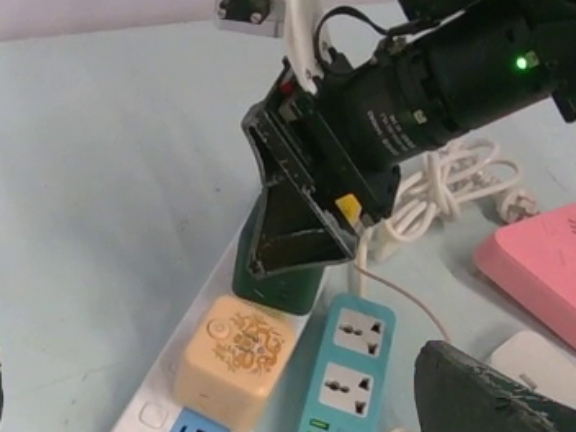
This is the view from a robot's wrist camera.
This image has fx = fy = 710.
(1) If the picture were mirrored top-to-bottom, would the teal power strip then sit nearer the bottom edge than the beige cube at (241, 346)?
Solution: no
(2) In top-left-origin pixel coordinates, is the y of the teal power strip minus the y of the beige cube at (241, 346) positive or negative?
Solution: positive
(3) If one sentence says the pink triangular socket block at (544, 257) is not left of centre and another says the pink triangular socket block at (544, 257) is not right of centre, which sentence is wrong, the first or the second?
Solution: the second
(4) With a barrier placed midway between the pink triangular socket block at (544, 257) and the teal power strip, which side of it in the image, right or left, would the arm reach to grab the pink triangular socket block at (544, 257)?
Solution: right
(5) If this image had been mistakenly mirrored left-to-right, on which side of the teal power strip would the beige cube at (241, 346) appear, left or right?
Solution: right
